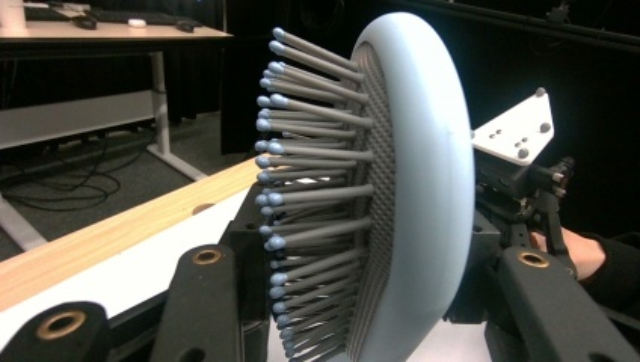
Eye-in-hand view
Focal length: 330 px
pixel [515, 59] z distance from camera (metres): 1.06
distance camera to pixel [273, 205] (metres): 0.07
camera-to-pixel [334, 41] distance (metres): 1.49
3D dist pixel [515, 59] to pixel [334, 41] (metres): 0.76
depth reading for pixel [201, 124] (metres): 2.29
